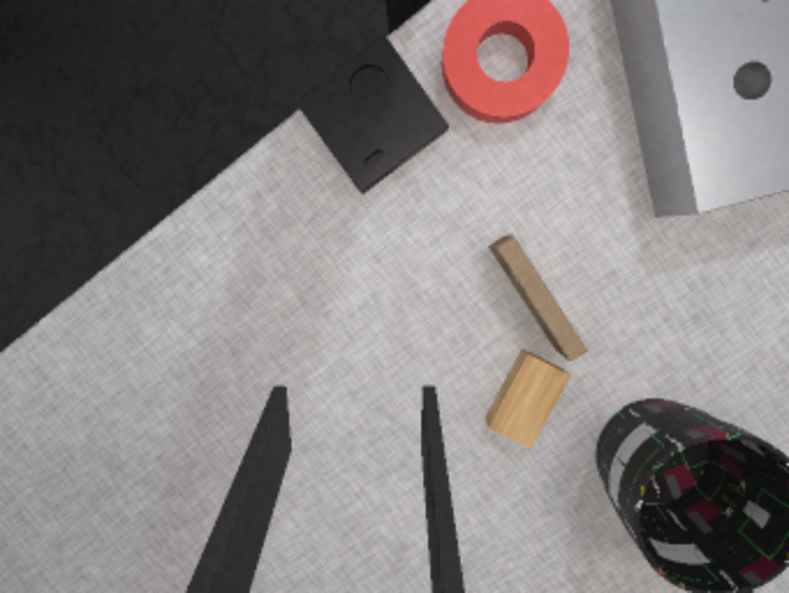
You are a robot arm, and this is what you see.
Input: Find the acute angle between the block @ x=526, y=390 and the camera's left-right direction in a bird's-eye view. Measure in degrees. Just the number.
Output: 64
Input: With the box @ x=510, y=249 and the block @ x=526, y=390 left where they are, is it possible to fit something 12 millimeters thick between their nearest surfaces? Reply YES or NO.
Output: NO
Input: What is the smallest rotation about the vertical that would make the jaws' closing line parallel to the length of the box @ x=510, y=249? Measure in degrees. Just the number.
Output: 56
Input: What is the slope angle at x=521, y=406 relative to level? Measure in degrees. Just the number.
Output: 0
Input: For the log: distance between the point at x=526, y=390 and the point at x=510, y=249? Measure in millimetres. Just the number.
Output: 87
